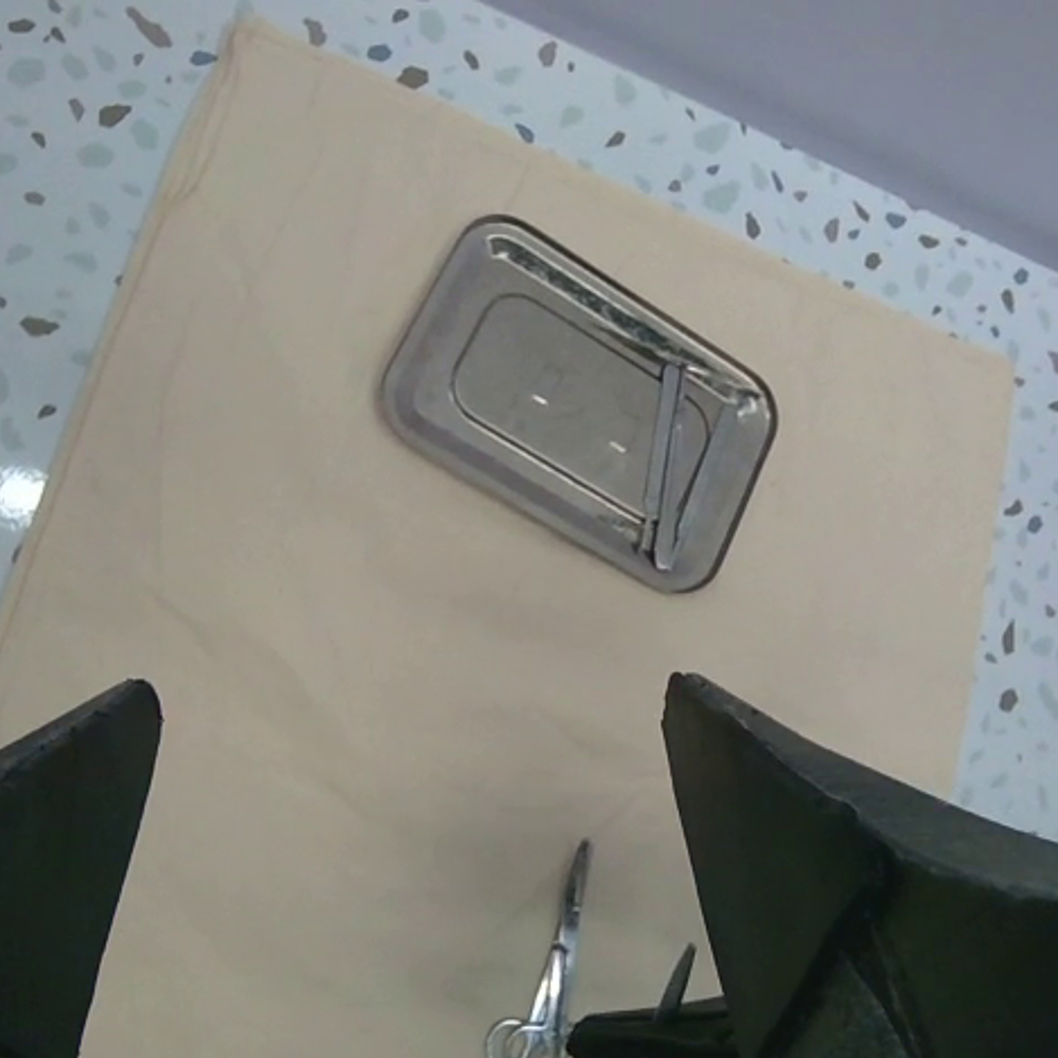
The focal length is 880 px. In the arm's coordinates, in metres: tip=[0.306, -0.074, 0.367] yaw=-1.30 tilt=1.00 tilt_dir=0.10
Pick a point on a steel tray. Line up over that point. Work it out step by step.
Steel tray: pixel (571, 407)
Going straight down, the gripper lands at: (270, 675)
Error right in the image ~ 0.181 m
Error up in the image ~ 0.169 m
Image right, in the arm's axes = (cos(yaw), sin(yaw)) = (cos(-1.30), sin(-1.30)) = (0.267, -0.964)
Image up, in the arm's axes = (-sin(yaw), cos(yaw)) = (0.964, 0.267)
Move = error right * image right + error up * image up = 0.181 * (0.267, -0.964) + 0.169 * (0.964, 0.267) = (0.211, -0.129) m
New position = tip + move = (0.306, -0.074) + (0.211, -0.129) = (0.517, -0.203) m
Distance to move = sqrt(0.211**2 + (-0.129)**2) = 0.247 m
Lined up before moving (within 0.02 m)? 0.247 >= 0.02, so no
